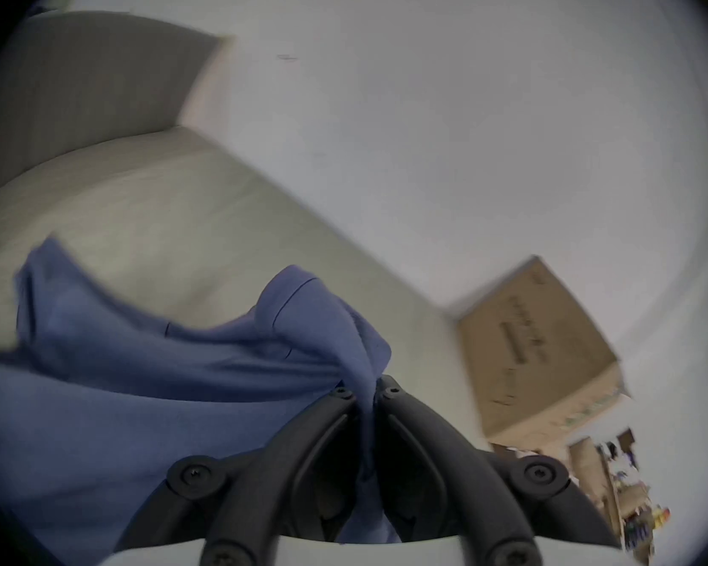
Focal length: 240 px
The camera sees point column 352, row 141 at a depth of 69.3cm.
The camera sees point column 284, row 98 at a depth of 61.2cm.
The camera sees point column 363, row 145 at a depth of 69.8cm.
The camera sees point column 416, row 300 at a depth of 97.6cm.
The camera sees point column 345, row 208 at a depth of 83.1cm.
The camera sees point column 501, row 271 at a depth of 94.4cm.
